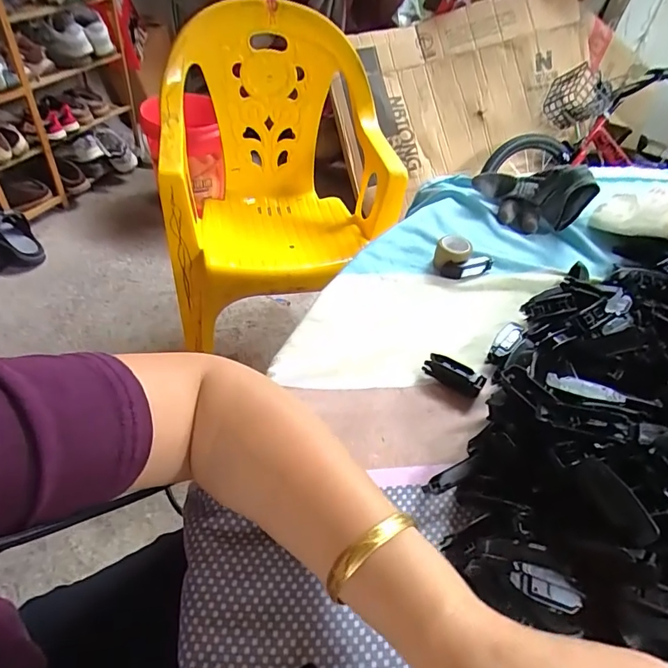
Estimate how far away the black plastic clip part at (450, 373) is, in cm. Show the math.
Edges: (425, 361), (481, 390)
True size ~ 5.2 cm
Size in pixels = sqrt((481 - 425)**2 + (390 - 361)**2) = 63 px
Focal length ~ 460 px
Depth = focal length * true size / size in pixels = 460 * 5.2 / 63 = 38.0 cm
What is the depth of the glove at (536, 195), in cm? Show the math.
Edges: (473, 188), (594, 176)
True size ~ 14.0 cm
Size in pixels = sqrt((594 - 473)**2 + (188 - 176)**2) = 122 px
Depth = focal length * true size / size in pixels = 460 * 14.0 / 122 = 52.8 cm
